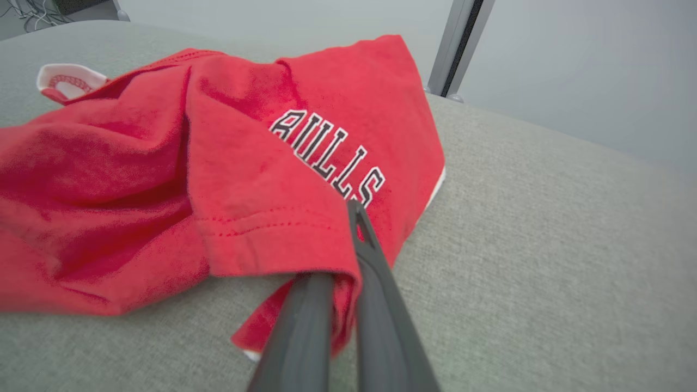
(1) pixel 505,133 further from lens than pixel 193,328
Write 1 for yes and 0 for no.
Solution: 1
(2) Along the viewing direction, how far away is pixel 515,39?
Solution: about 17.9 in
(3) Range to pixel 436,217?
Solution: about 6.5 in
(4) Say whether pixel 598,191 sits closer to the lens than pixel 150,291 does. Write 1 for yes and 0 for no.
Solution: 0
